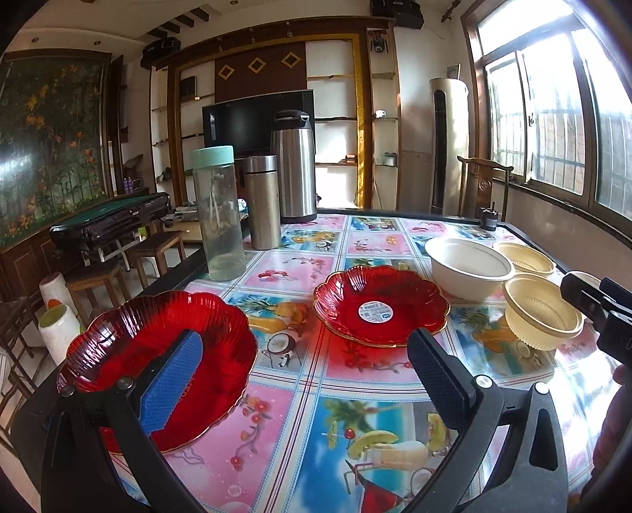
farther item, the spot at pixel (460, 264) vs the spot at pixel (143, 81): the spot at pixel (143, 81)
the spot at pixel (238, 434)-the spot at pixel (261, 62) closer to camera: the spot at pixel (238, 434)
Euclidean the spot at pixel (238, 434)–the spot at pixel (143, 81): 3.9 m
